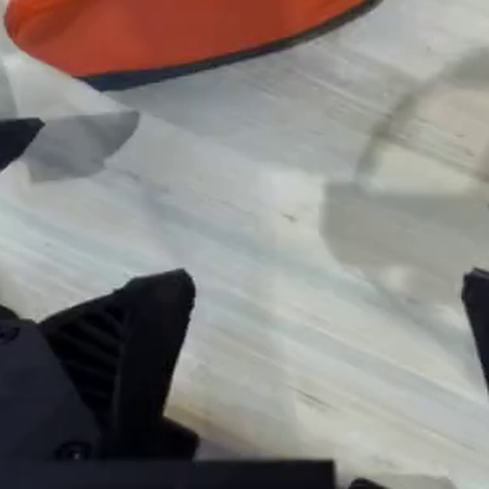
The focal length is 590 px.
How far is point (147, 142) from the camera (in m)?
0.43
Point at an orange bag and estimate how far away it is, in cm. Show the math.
Pixel: (129, 23)
Endpoints: (7, 24), (338, 24)
Span in pixels = 338 − 7 = 331 px
Real span ≈ 19.4 cm
Depth = focal length × real span ÷ span in pixels = 590 × 19.4 ÷ 331 = 34.6 cm
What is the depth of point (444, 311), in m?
0.41
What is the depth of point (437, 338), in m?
0.42
